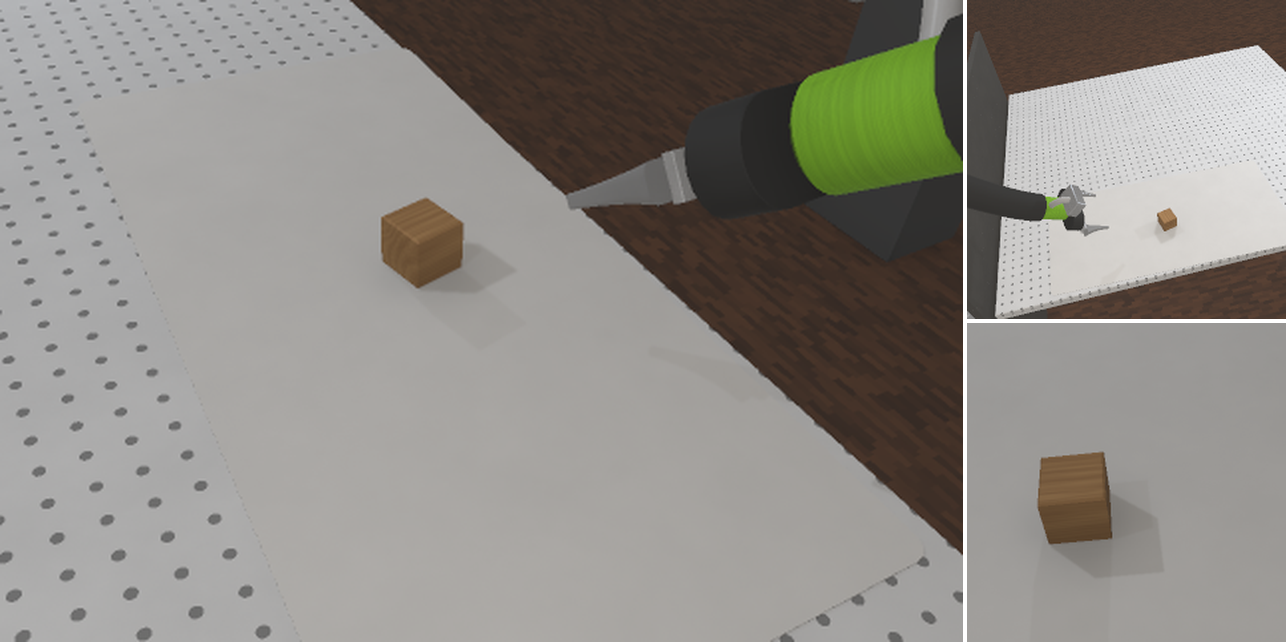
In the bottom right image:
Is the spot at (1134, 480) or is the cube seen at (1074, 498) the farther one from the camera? Probably the spot at (1134, 480).
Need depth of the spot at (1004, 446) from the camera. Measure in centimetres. Close to 41.9 centimeters.
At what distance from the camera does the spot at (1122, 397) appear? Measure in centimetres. Depth: 44.7 centimeters.
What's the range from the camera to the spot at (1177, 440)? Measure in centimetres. It's about 40.8 centimeters away.
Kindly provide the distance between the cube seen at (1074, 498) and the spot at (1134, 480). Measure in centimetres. Straight line: 7.3 centimeters.
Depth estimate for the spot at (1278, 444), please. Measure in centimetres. Depth: 39.6 centimeters.
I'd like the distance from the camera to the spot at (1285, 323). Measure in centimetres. I'd say 50.1 centimeters.
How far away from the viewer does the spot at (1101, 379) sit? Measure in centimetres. It's 46.7 centimeters away.
